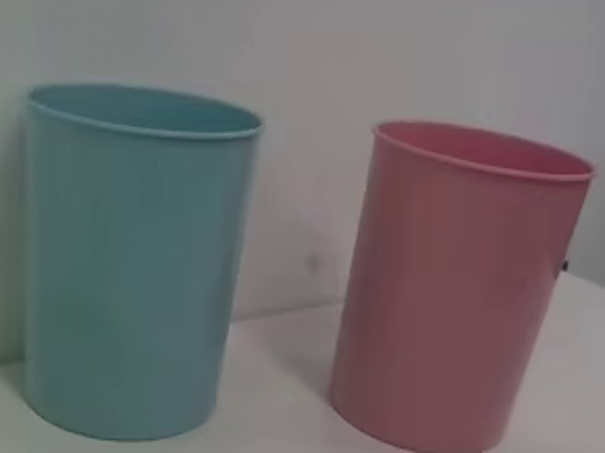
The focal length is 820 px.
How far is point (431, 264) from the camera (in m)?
0.57
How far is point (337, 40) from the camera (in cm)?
72.8
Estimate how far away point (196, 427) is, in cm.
62.0
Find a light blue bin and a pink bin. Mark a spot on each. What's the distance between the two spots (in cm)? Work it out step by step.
Light blue bin: pixel (134, 227), depth ≈ 51.8 cm
Pink bin: pixel (456, 264), depth ≈ 56.9 cm
Gap across the image ≈ 21.8 cm
Depth gap = 56.9 − 51.8 = 5.1 cm
Distance = √(gap across the image² + depth gap²) = √(21.8² + 5.1²) = 22.4 cm
